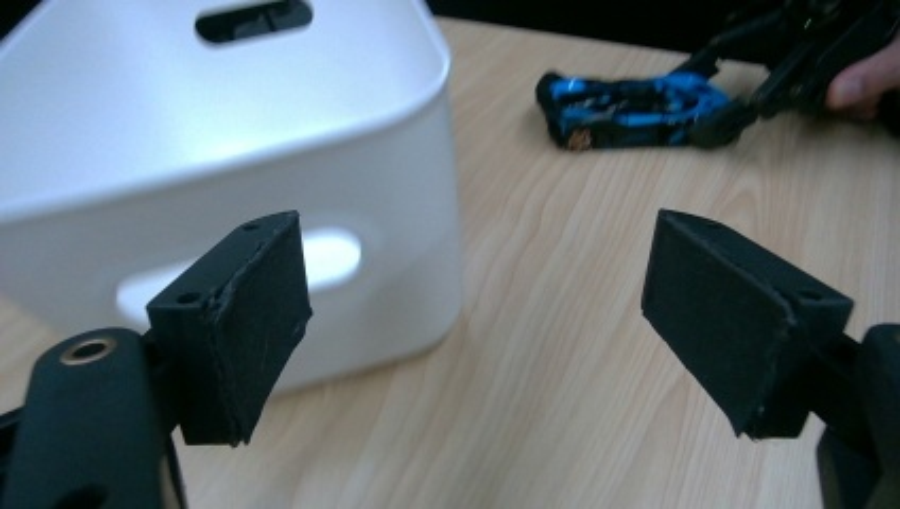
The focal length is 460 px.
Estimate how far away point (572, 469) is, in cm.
19.8
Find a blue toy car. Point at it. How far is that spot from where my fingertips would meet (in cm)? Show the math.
Where the fingertips would meet: at (470, 234), depth ≈ 10.8 cm
Blue toy car: at (633, 111), depth ≈ 34.0 cm
Forward = object depth − fingertip depth = 34.0 − 10.8 = 23.2 cm
Right of the fingertips ≈ 13.1 cm
Down from the fingertips ≈ -10.2 cm
Distance = √(forward² + right² + down²) = √(23.2² + 13.1² + (-10.2)²) = 28.5 cm
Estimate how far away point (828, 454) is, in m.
0.062
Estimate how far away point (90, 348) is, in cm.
6.4
